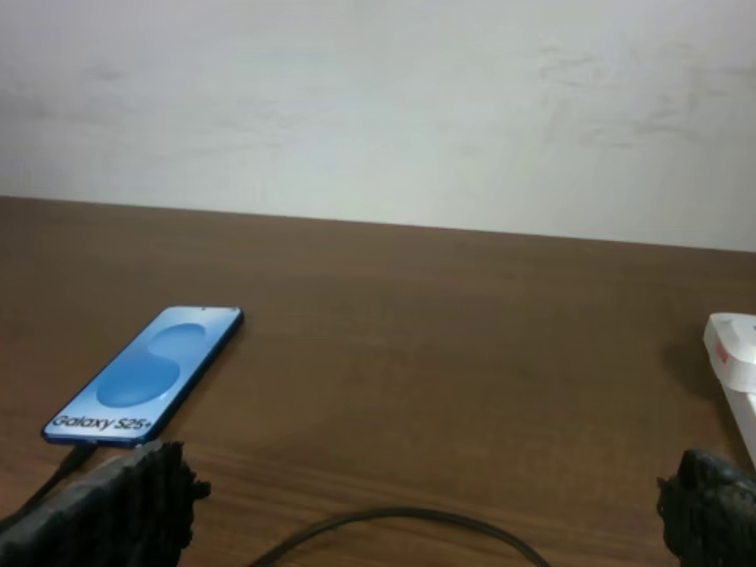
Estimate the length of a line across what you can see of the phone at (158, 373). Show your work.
True size ≈ 15.6 cm
Edge pixels: (87, 443), (227, 307)
Size in pixels = √((227 - 87)² + (443 - 307)²) = 195 px
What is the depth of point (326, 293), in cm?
50.3
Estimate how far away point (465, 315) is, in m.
0.468
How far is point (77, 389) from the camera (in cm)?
37.6
